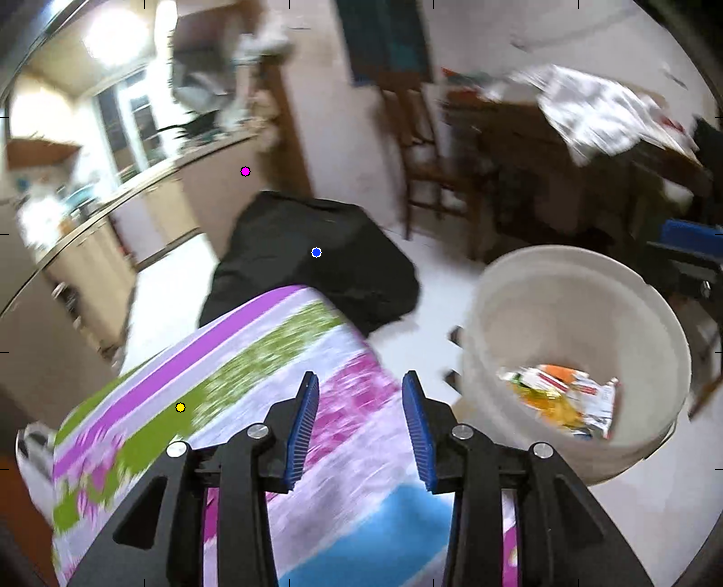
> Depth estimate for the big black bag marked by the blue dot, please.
95.3 centimeters
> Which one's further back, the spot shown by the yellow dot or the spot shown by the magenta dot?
the spot shown by the magenta dot
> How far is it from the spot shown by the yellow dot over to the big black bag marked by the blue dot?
76.3 centimeters
